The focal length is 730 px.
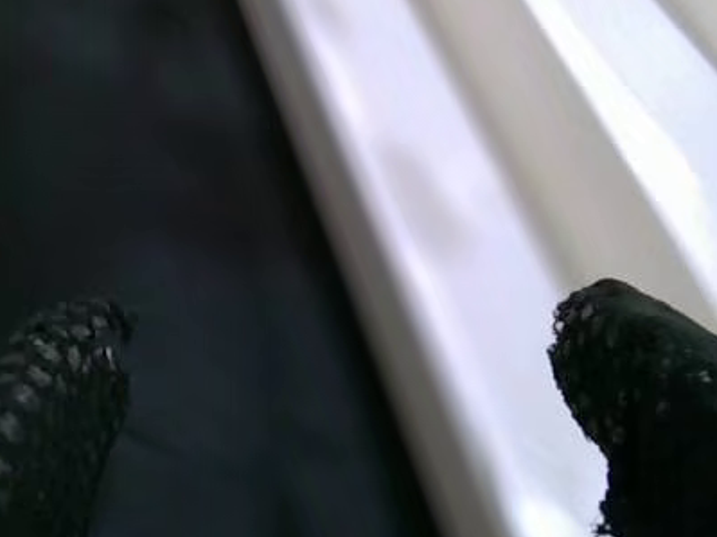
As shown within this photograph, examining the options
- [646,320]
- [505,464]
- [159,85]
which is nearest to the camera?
[646,320]

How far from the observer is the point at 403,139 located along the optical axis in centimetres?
17.4

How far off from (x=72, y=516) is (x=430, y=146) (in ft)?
0.411

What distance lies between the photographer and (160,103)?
0.190m

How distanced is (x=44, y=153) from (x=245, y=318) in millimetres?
69

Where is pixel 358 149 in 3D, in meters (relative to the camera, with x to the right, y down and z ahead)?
(0.000, -0.025, 0.155)

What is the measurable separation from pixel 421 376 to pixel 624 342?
6.0cm

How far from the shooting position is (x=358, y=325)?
6.60 inches

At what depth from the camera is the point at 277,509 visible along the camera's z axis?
0.486ft

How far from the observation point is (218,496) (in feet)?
0.485

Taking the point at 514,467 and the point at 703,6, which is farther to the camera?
the point at 703,6

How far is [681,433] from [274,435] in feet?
0.312

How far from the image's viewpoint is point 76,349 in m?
0.082

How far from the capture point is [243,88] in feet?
0.637

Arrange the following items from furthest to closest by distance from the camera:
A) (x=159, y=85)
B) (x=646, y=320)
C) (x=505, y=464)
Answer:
(x=159, y=85) > (x=505, y=464) > (x=646, y=320)

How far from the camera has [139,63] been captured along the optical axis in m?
0.196

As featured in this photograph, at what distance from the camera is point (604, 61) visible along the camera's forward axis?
7.91 inches

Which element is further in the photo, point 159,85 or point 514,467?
point 159,85

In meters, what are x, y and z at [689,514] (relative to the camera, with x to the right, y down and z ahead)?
(0.032, 0.024, 0.074)

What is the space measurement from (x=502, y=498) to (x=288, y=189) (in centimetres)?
9.1

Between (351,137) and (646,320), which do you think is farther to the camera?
(351,137)

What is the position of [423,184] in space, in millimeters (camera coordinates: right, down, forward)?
(14, -19, 169)

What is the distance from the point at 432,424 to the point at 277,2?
0.367 feet
